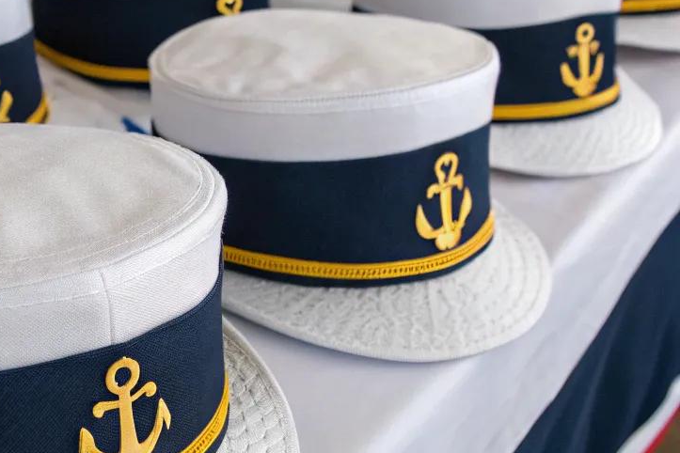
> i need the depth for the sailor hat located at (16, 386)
Roughly 582mm.
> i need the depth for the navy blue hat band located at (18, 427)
Roughly 588mm.
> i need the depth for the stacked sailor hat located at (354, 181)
Roughly 752mm.
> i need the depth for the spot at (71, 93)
Roughly 1025mm.
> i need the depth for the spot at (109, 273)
Roughly 578mm.
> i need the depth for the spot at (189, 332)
Roughly 616mm.
